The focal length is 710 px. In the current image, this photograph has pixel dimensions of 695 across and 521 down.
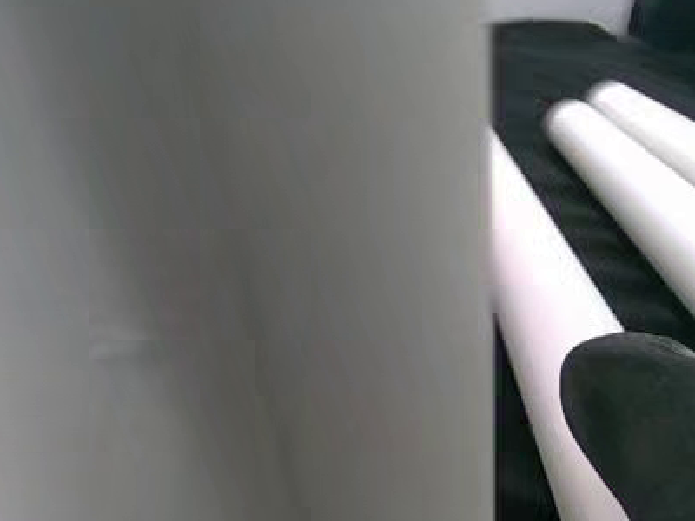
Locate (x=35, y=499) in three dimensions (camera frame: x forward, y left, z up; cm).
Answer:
(5.8, 2.7, -2.0)

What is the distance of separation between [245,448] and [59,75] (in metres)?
0.030

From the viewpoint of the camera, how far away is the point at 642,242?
0.271 metres

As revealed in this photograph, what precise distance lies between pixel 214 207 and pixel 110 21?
0.043ft

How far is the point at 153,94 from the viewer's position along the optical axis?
0.045 metres

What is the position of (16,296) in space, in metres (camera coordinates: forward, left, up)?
(0.052, 0.025, -0.003)

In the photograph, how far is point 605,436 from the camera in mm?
87

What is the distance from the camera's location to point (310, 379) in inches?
2.04

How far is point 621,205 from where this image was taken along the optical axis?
0.955 feet

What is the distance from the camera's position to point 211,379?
0.051 metres

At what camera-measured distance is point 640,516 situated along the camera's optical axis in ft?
0.253

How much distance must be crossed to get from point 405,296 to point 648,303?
0.225 m

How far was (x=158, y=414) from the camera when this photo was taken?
5.4 cm

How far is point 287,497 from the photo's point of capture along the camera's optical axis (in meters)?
0.056

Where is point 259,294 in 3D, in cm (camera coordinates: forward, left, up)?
(4.9, 0.6, -0.2)

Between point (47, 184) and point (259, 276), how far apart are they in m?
0.016

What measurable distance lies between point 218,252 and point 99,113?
12mm
